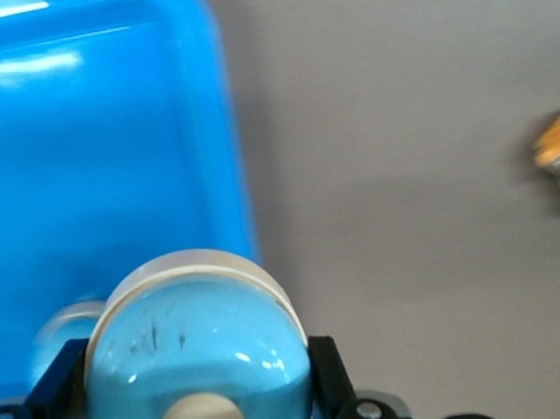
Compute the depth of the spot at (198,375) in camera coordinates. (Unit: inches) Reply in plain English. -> Looks like 4.8in.
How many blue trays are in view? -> There is one blue tray in view.
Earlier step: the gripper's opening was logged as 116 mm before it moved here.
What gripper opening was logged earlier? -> 116 mm
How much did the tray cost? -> I can't tell from the photo what the tray cost.
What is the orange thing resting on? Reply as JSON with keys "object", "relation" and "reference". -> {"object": "orange thing", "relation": "on", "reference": "grey surface"}
